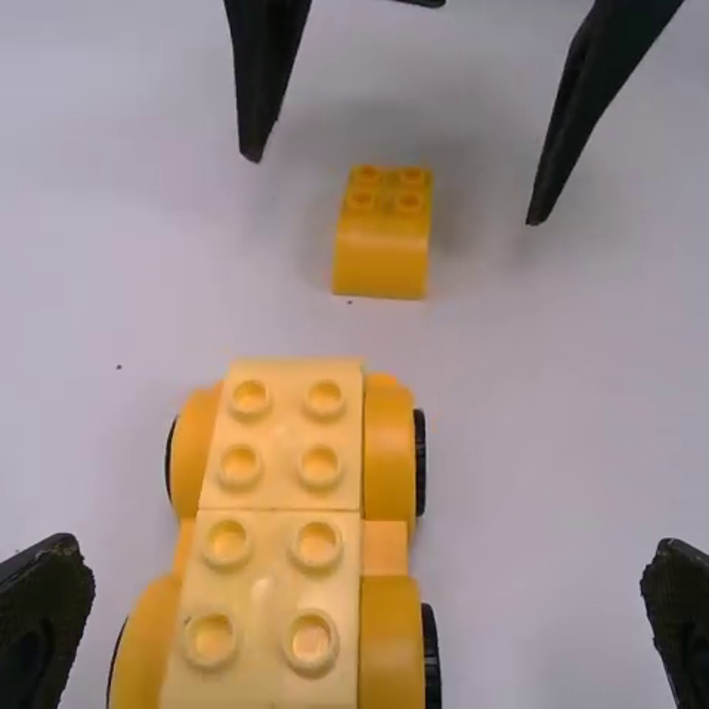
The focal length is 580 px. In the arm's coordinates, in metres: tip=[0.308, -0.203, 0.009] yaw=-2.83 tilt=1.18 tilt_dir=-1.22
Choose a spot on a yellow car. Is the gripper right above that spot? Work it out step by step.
Yellow car: at (282, 539)
Spot straight below the gripper: (369, 591)
Error right in the image ≈ -0.016 m
Error up in the image ≈ 0.009 m
Image right, in the arm's axes = (cos(yaw), sin(yaw)) = (cos(-2.83), sin(-2.83)) = (-0.952, -0.307)
Image up, in the arm's axes = (-sin(yaw), cos(yaw)) = (0.307, -0.952)
Move = error right × image right + error up × image up = -0.016 × (-0.952, -0.307) + 0.009 × (0.307, -0.952) = (0.018, -0.004) m
Target = tip + move = (0.308, -0.203) + (0.018, -0.004) = (0.326, -0.207) m
Length of the move = √(0.018² + (-0.004)²) = 0.018 m
Lined up (within 0.02 m)? 0.018 < 0.02, so yes
